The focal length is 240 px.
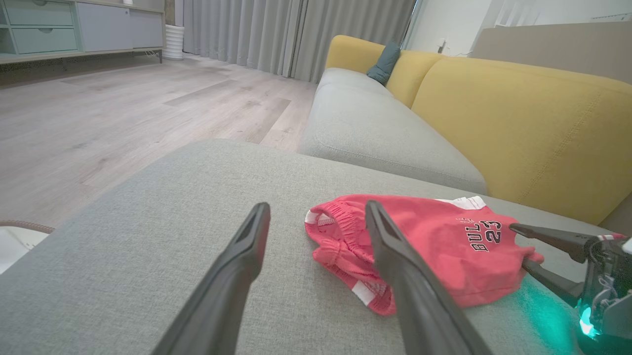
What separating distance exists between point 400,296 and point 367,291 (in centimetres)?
17.1

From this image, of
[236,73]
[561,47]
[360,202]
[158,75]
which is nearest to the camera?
[360,202]

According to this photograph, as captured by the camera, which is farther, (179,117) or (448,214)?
(179,117)

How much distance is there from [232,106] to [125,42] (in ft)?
3.875

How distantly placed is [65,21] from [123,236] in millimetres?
2207

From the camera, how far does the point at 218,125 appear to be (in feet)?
4.736

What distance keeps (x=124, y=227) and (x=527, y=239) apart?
53.9 cm

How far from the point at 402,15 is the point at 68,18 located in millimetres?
3455

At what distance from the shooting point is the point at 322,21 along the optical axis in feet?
10.538

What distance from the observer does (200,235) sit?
252mm

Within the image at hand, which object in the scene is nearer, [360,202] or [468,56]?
[360,202]

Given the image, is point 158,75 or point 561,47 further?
point 158,75

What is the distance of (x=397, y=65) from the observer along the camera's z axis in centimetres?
209.4

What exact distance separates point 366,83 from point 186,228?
6.299ft

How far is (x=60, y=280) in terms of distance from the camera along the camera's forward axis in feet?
0.627

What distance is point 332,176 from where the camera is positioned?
420 millimetres

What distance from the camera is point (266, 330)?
0.620 ft

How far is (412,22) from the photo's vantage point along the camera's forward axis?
9.927ft

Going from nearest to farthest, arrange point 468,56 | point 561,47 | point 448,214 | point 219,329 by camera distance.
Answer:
1. point 219,329
2. point 448,214
3. point 561,47
4. point 468,56

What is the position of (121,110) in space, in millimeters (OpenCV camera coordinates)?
(-1099, -444, 1331)

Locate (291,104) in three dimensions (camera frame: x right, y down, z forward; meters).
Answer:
(-0.229, -0.788, 2.247)

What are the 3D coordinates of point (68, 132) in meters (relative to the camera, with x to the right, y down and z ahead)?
(-1.100, -0.250, 1.023)

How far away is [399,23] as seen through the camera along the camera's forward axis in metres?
3.190
